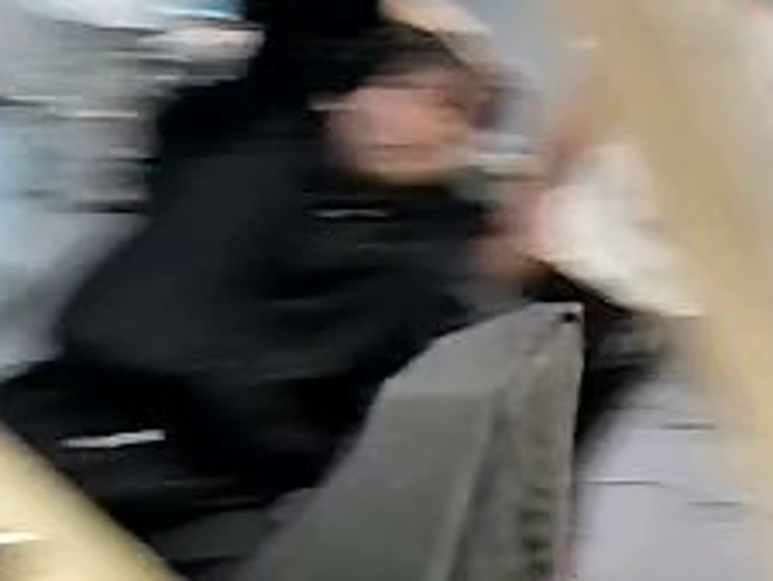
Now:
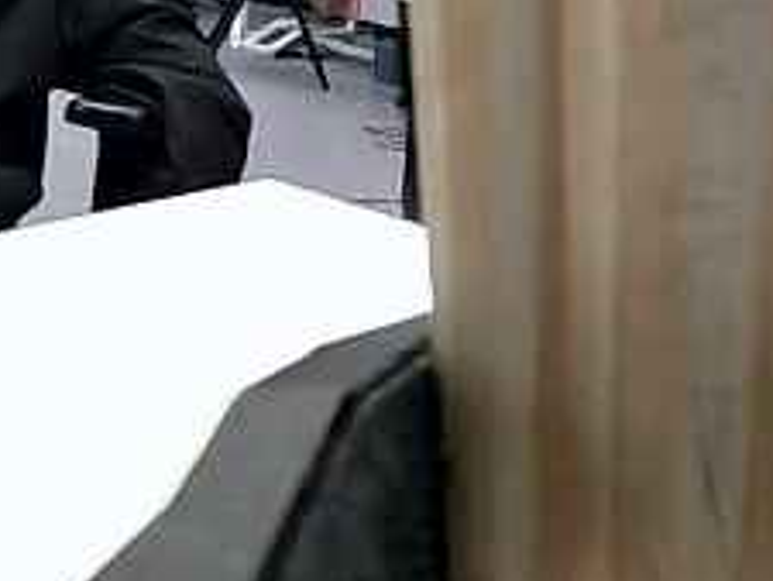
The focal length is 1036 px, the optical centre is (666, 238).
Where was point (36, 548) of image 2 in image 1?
out of view
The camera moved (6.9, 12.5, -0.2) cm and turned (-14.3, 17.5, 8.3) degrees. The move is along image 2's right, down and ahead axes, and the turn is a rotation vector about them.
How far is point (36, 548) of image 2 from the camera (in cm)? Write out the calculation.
Same point in image 1: out of view, so can't triangulate
Estimated depth ≈ 34.7 cm
